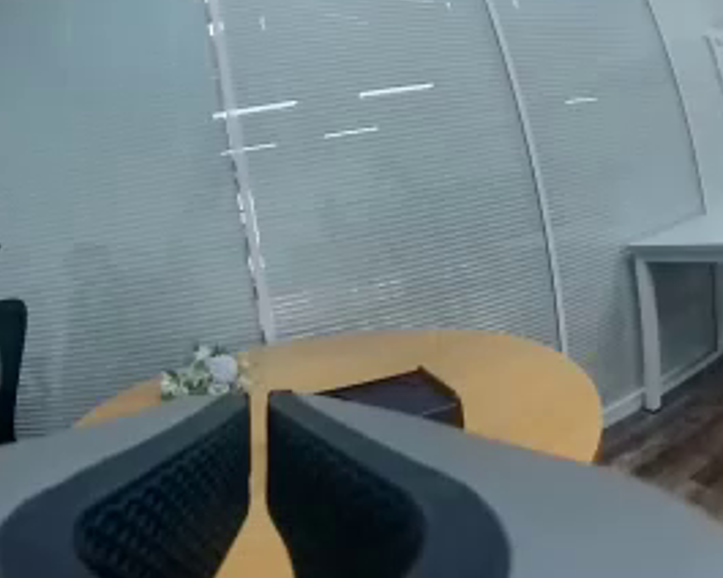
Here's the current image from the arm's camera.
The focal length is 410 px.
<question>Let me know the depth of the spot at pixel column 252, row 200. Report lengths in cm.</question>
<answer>It's about 124.3 cm away.</answer>
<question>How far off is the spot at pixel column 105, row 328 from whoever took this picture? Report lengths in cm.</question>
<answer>Roughly 114.8 cm from the viewpoint.</answer>
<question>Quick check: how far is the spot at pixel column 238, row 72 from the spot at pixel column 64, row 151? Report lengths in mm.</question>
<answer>They're about 646 mm apart.</answer>
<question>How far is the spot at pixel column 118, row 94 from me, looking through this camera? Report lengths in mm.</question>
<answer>The spot at pixel column 118, row 94 sits about 1073 mm away.</answer>
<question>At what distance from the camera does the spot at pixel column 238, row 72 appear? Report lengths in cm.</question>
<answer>Roughly 118.3 cm from the viewpoint.</answer>
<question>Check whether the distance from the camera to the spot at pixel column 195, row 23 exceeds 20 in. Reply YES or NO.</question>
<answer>YES</answer>
